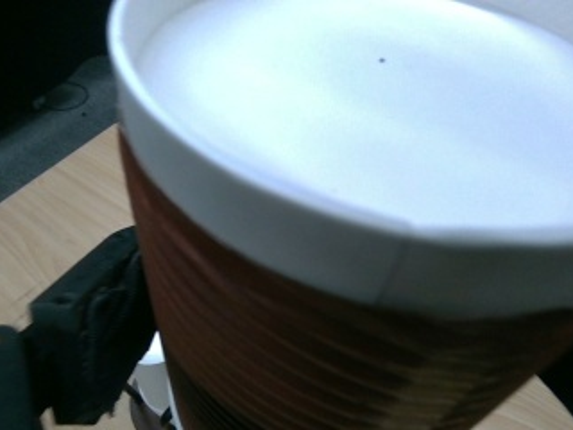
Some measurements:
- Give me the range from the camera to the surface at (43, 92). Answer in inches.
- In this image, the depth of the surface at (43, 92) is roughly 58.4 inches.
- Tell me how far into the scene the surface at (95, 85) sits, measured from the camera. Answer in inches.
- The surface at (95, 85) appears at a camera distance of 66.3 inches.
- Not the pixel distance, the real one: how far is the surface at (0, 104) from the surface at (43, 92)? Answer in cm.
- The surface at (0, 104) and the surface at (43, 92) sit about 15.9 centimeters from each other.
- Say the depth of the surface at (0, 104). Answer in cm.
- The distance between the lens and the surface at (0, 104) is 137.2 centimeters.
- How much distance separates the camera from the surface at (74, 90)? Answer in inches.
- Measured from the camera, the surface at (74, 90) is 65.3 inches away.
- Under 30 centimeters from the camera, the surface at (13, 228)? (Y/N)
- N
